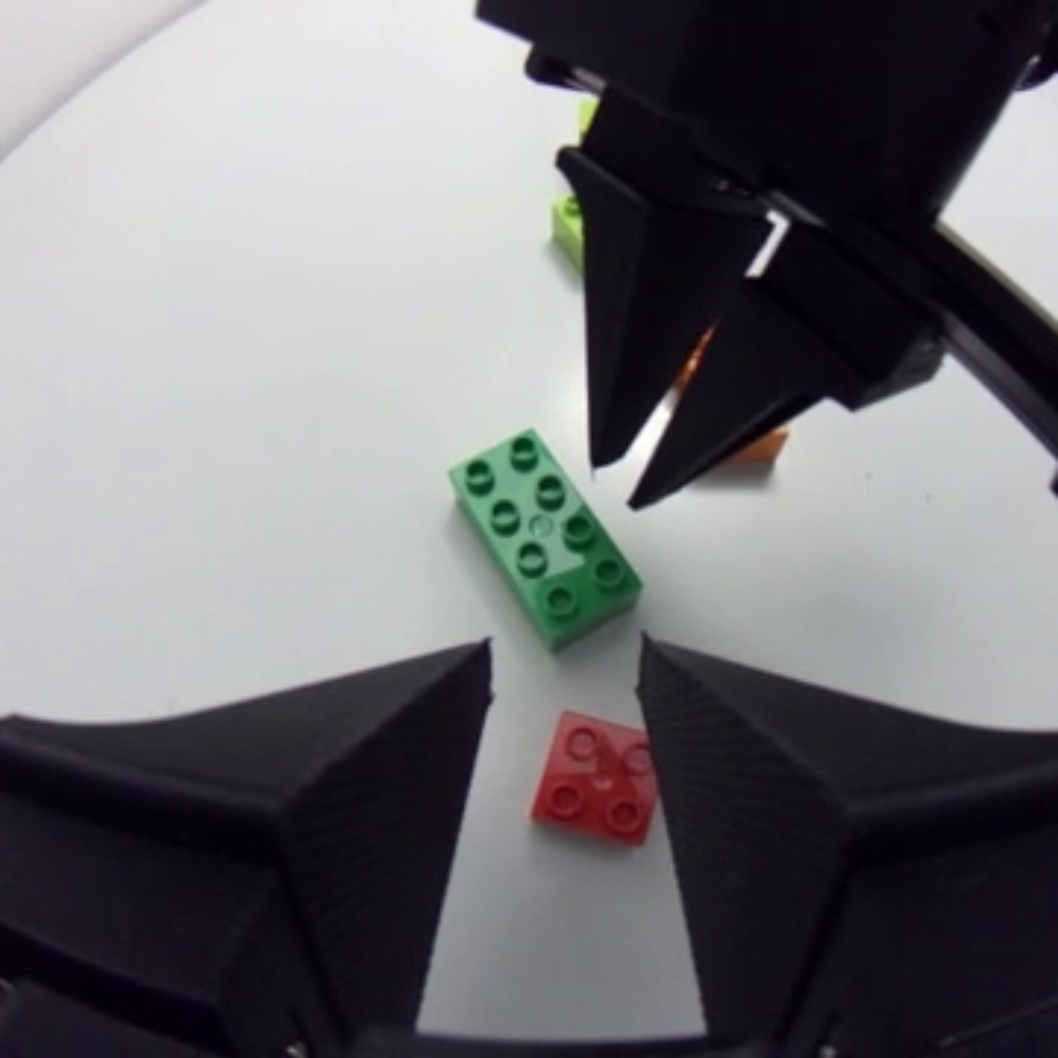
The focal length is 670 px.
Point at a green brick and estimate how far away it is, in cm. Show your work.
Position in the image: (574, 583)
Endpoints: (489, 451), (601, 624)
Size in pixels = √((601 - 489)² + (624 - 451)²) = 206 px
Physical size ≈ 6.4 cm
Distance from the camera = focal length · physical size / size in pixels = 670 · 6.4 / 206 = 20.8 cm
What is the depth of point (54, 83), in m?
0.40
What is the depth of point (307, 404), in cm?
24.3
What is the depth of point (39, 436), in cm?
23.8
